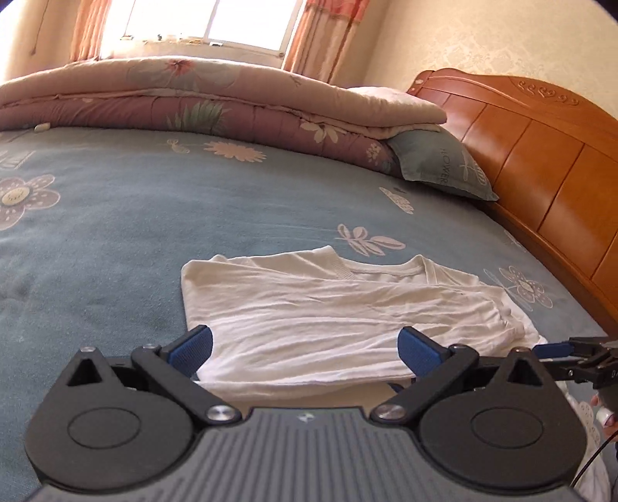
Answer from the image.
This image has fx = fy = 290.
Q1. Which object has the greater depth, the surface at (297,323) or the surface at (352,60)? Tell me briefly.
A1. That would be the surface at (352,60).

Q2. Which object has the greater depth, the surface at (101,79) or the surface at (104,326)? Tell me briefly.
A2. That would be the surface at (101,79).

Q3. Which object has the greater depth, the surface at (128,380) or the surface at (271,59)? Tell me briefly.
A3. That would be the surface at (271,59).

Q4. What depth does the camera see the surface at (455,203) at? Use m. Tell me briefly.
A4. It's about 0.860 m away.

